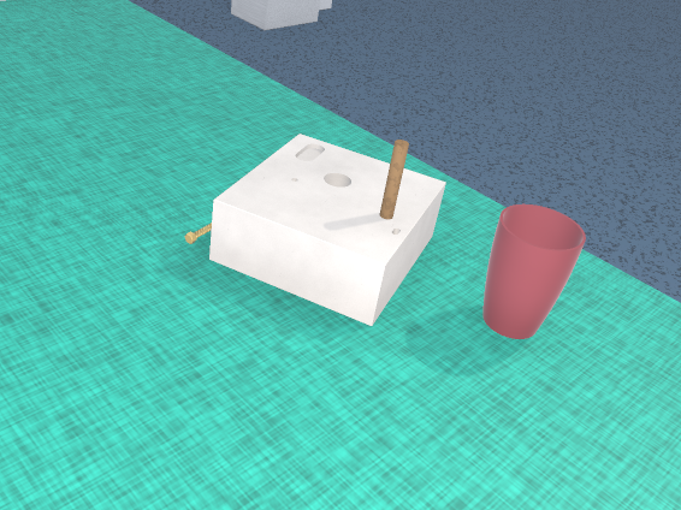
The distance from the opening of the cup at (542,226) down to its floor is 7.7cm.
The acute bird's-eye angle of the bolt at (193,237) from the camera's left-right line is 56°.
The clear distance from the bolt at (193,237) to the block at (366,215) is 1.5cm.
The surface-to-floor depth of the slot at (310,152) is 0.4cm.
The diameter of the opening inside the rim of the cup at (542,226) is 5.2cm.
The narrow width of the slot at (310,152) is 1.6cm.
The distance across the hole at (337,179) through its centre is 2.1cm.
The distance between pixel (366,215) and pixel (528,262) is 11.6cm.
